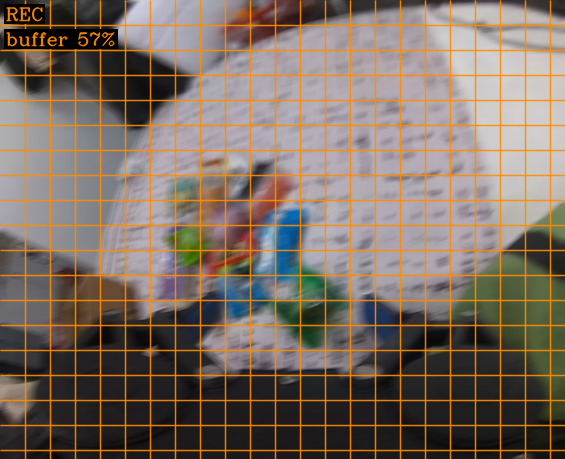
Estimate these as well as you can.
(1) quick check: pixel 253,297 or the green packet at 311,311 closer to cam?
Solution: green packet at 311,311
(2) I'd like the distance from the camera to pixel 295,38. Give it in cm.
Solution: 37.4
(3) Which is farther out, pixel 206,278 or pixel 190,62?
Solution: pixel 190,62
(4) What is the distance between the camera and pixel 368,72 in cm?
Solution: 27.4
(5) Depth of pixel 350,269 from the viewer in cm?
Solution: 21.5
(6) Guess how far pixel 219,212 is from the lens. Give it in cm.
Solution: 27.3
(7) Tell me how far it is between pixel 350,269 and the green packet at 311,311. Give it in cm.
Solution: 5.1
